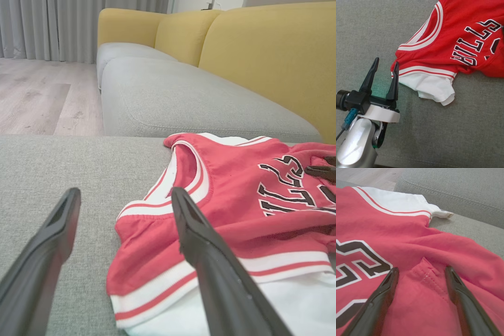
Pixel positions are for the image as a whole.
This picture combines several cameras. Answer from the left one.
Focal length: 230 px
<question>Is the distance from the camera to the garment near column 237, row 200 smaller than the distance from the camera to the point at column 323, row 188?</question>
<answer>yes</answer>
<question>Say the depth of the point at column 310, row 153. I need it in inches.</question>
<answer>13.0 in</answer>
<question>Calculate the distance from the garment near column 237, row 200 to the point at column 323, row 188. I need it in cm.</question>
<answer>13.3 cm</answer>
